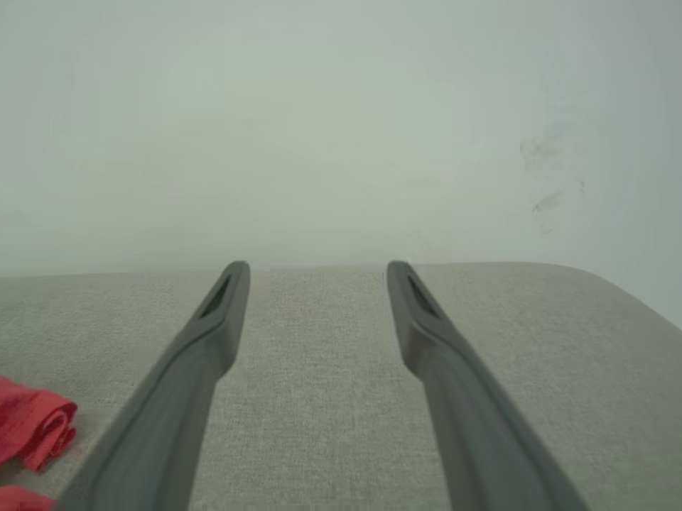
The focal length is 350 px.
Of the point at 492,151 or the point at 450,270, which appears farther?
the point at 492,151

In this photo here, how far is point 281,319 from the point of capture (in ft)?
1.074

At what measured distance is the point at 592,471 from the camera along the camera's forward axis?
0.675ft

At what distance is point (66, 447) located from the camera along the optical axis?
0.201 metres

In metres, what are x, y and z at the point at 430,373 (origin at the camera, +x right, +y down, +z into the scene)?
(0.020, 0.026, 0.079)

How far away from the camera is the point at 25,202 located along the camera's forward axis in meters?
0.561

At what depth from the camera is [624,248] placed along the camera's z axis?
25.42 inches

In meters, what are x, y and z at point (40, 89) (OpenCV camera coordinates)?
(-0.473, -0.262, 0.487)

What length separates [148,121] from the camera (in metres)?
0.515

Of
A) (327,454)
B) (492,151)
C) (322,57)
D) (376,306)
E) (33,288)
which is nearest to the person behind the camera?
(327,454)

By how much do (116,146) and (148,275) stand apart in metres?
0.255

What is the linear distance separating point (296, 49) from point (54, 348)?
474mm

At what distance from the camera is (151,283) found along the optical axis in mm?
406

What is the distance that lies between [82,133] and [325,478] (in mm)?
615

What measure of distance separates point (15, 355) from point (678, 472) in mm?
494

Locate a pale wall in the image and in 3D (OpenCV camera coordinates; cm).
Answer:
(315,107), at (-3.9, -22.7, 52.0)

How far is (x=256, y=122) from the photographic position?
0.524 metres

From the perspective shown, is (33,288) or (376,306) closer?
(376,306)
